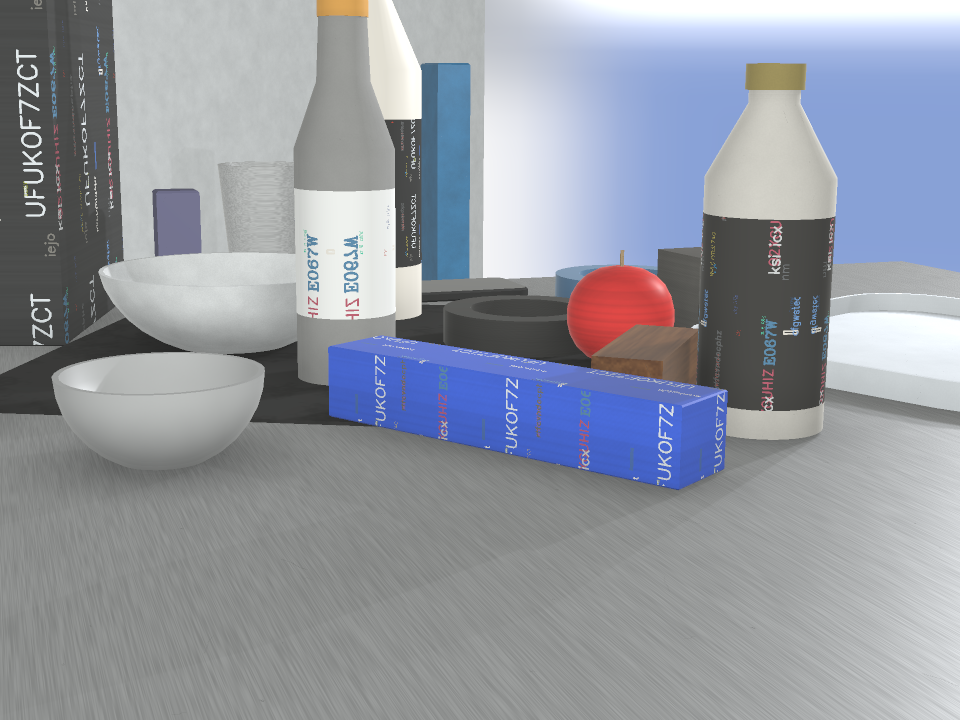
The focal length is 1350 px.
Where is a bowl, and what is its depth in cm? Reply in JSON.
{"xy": [209, 307], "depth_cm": 84.4}
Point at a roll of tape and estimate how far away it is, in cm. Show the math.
Position in the image: (510, 329)
Endpoints: (444, 325), (567, 325)
Size in pixels = 567 - 444 = 123 px
Physical size: about 8.7 cm
Distance from the camera = focal length * physical size / size in pixels = 1350 * 8.7 / 123 = 95.5 cm
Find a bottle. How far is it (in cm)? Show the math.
Position in the image: (343, 198)
Endpoints: (294, 192), (394, 191)
Size in pixels = sqrt((394 - 294)^2 + (192 - 191)^2) = 100 px
Physical size: about 5.8 cm
Distance from the camera = focal length * physical size / size in pixels = 1350 * 5.8 / 100 = 78.3 cm
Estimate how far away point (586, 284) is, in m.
0.85
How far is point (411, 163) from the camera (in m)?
1.01
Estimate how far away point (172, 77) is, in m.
4.20
